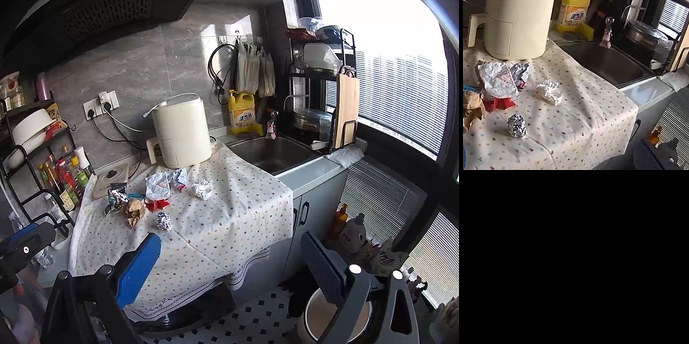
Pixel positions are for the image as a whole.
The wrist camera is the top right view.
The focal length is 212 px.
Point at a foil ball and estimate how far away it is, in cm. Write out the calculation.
Pixel: (517, 126)
Opposite edges: (515, 114), (518, 137)
Size in the image = √((518 − 515)² + (137 − 114)²) = 23 px
Physical size ≈ 4.8 cm
Distance from the camera = focal length × physical size / size in the image = 212 × 4.8 / 23 = 44.2 cm
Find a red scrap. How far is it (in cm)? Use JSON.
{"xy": [500, 103], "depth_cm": 48.7}
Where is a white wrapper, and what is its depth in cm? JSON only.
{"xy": [498, 79], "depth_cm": 50.4}
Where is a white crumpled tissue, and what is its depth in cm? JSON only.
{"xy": [549, 91], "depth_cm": 56.1}
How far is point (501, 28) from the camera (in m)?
0.605
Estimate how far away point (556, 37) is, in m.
0.924
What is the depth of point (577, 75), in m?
0.651
